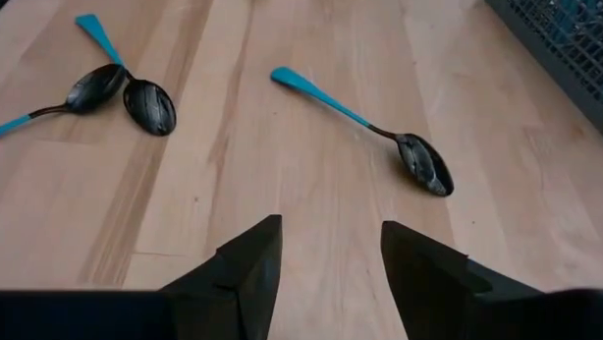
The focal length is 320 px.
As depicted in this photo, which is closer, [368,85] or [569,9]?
[368,85]

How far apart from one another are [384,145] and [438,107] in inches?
3.44

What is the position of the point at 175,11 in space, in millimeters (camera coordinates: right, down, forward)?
(-135, -170, 341)

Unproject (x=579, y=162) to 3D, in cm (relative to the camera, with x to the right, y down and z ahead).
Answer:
(28.2, -0.8, 31.6)

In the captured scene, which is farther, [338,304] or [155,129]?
[155,129]

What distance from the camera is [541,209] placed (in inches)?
10.91

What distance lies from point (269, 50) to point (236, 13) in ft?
0.227

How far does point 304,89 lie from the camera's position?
0.972ft

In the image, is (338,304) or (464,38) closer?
(338,304)

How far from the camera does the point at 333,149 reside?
27.7 cm

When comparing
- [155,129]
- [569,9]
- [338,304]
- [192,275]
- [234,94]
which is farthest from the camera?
[569,9]

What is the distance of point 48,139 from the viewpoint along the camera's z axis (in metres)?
0.240

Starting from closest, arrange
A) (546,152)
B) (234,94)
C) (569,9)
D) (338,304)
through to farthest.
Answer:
(338,304), (234,94), (546,152), (569,9)

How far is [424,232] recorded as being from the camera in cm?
24.8

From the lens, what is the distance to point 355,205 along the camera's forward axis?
25.1 cm

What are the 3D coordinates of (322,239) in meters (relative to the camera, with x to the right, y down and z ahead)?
(0.016, 0.050, 0.232)

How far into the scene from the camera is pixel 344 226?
0.788ft

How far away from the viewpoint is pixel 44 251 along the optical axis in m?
0.200

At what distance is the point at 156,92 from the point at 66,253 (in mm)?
134

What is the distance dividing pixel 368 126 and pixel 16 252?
0.267m

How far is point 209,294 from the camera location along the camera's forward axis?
57 mm

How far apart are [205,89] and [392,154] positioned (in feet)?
0.585

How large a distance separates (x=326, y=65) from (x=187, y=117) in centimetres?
15.2
